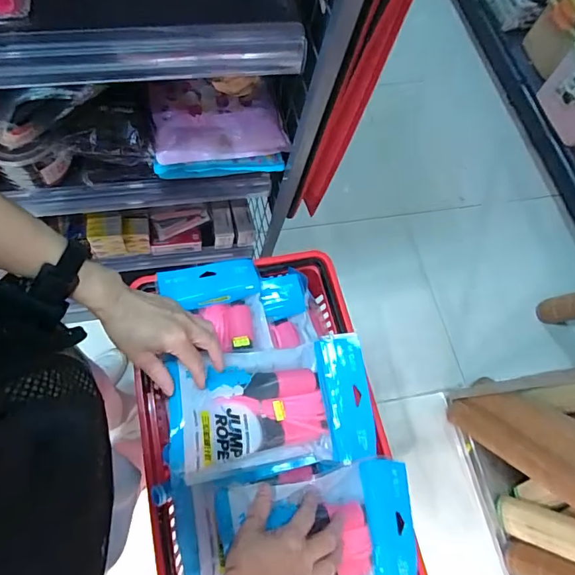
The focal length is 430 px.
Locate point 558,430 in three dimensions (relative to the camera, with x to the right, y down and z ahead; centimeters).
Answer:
(61.6, 32.1, 111.8)

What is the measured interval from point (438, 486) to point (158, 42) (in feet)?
4.617

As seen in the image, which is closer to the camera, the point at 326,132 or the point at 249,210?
the point at 326,132

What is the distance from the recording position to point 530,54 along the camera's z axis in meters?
1.725

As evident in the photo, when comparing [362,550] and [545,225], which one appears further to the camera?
[545,225]

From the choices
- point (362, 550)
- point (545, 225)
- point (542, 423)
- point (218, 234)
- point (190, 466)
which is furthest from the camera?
point (545, 225)

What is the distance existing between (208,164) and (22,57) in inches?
11.68

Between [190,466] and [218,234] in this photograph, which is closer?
[190,466]

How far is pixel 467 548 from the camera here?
4.434 ft

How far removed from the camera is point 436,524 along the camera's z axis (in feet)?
4.524

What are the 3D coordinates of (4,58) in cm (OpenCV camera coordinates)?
(-30.1, -24.3, 39.8)

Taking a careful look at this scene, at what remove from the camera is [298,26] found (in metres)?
0.448

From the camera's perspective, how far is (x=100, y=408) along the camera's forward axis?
39.0cm

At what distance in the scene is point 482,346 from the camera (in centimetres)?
164.7

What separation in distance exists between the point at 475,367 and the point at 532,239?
48.7 centimetres

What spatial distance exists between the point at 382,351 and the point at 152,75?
1246 mm

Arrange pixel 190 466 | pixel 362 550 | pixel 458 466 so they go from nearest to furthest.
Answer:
1. pixel 190 466
2. pixel 362 550
3. pixel 458 466

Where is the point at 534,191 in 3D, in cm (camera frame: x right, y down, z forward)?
(86.3, -35.2, 161.9)

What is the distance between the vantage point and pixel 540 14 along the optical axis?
1651mm

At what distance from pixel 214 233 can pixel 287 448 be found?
0.562 m

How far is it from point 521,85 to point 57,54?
182.6 centimetres

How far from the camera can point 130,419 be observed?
1.282 meters

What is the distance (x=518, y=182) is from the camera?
64.91 inches
